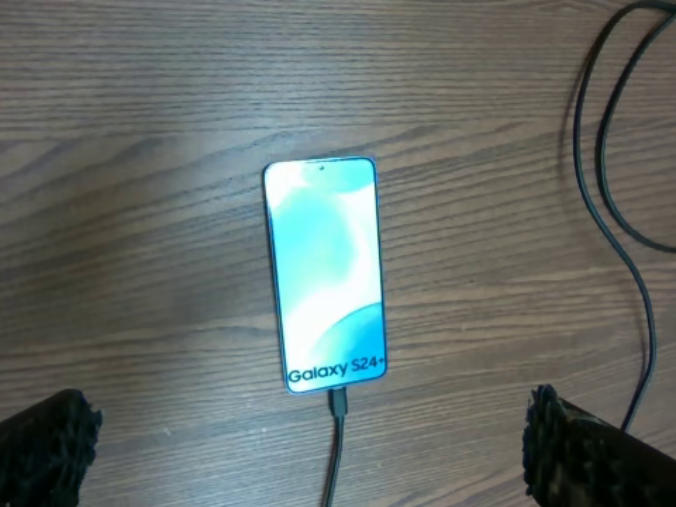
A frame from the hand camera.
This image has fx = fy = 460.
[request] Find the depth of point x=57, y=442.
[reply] 81 mm.
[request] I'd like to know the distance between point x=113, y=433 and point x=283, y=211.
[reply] 183 mm.
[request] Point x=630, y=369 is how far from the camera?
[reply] 419 mm.
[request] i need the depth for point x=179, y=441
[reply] 305 mm.
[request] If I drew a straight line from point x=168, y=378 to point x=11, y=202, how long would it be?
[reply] 142 mm.
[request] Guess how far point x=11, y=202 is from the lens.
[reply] 255 mm.
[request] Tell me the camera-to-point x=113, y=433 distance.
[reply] 291 mm.
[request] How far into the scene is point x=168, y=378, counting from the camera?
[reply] 296 mm.
